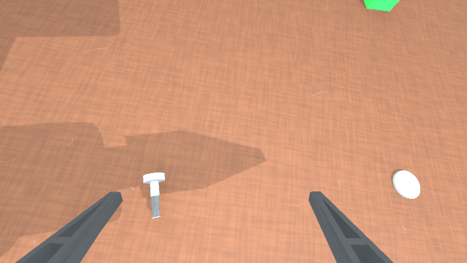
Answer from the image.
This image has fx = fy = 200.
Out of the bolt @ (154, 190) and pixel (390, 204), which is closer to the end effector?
bolt @ (154, 190)

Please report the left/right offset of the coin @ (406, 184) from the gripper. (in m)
right 0.14

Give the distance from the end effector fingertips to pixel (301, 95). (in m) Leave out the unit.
0.11

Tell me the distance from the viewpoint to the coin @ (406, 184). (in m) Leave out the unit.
0.15

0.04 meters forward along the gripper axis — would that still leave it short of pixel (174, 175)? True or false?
false

